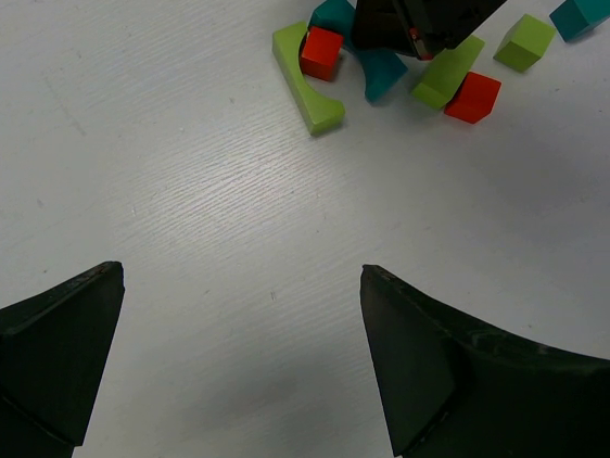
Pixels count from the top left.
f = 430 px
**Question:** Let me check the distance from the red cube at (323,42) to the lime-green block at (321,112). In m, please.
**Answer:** 0.051 m

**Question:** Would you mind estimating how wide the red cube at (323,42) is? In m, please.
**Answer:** 0.025 m

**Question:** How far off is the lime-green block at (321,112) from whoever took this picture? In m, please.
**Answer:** 0.299 m

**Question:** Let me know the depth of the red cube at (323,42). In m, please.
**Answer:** 0.303 m

